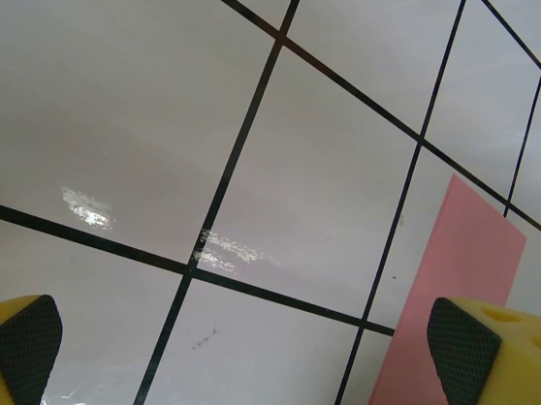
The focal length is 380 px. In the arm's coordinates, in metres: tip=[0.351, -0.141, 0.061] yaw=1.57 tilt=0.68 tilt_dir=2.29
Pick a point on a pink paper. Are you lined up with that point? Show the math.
Pink paper: pixel (474, 249)
Spot straight below the gripper: (168, 265)
Gap right in the picture ≈ 0.194 m
Gap up in the picture ≈ -0.017 m (as if seen from straight overhead; perspective puts the point's pixel above the landing spot)
Picture right, in the arm's axes = (cos(yaw), sin(yaw)) = (cos(1.57), sin(1.57)) = (0.001, 1.000)
Picture up, in the arm's axes = (-sin(yaw), cos(yaw)) = (-1.000, 0.001)
Move = gap right · picture right + gap up · picture up = 0.194 · (0.001, 1.000) + (-0.017) · (-1.000, 0.001) = (0.017, 0.194) m
Goal = tip + move = (0.351, -0.141) + (0.017, 0.194) = (0.368, 0.053) m
Length of the move = √(0.017² + 0.194²) = 0.195 m
Lined up (within 0.02 m)? 0.195 ≥ 0.02, so no
